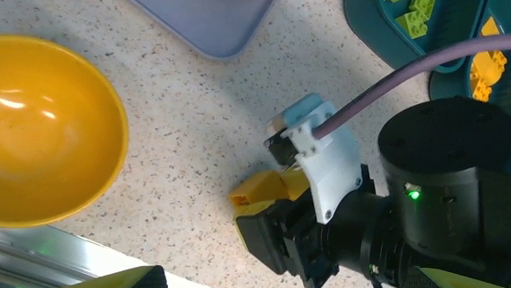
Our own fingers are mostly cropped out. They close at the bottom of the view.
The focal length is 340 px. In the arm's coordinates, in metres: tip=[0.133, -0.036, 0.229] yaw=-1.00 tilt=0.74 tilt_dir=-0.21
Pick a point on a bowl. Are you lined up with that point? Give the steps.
Bowl: at (53, 124)
Where the gripper would land if lowered straight down: (143, 207)
Error right in the picture: about -0.064 m
Error up in the picture: about 0.064 m
Picture right, in the arm's axes = (cos(yaw), sin(yaw)) = (cos(-1.00), sin(-1.00)) = (0.540, -0.841)
Picture up, in the arm's axes = (-sin(yaw), cos(yaw)) = (0.841, 0.540)
Move = error right * picture right + error up * picture up = -0.064 * (0.540, -0.841) + 0.064 * (0.841, 0.540) = (0.019, 0.088) m
Target = tip + move = (0.133, -0.036) + (0.019, 0.088) = (0.152, 0.052) m
Distance to move = sqrt(0.019^2 + 0.088^2) = 0.090 m
Lined up (within 0.02 m)? 0.090 >= 0.02, so no
